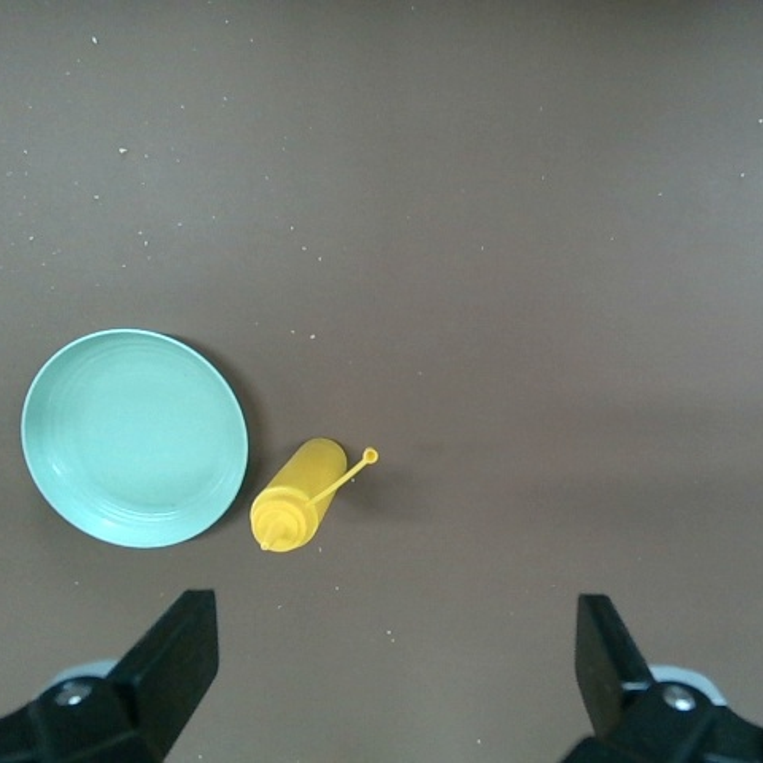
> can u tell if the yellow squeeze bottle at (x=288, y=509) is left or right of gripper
With the gripper as reference, the yellow squeeze bottle at (x=288, y=509) sits to the left.
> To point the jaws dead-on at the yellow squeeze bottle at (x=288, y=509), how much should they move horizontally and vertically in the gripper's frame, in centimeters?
To line the gripper up with the yellow squeeze bottle at (x=288, y=509) in its own frame, it should move 9.2 centimeters to the left and 5.4 centimeters down.
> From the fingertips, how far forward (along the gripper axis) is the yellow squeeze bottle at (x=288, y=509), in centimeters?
The along-axis distance from the fingertips to the yellow squeeze bottle at (x=288, y=509) works out to 25.0 centimeters.
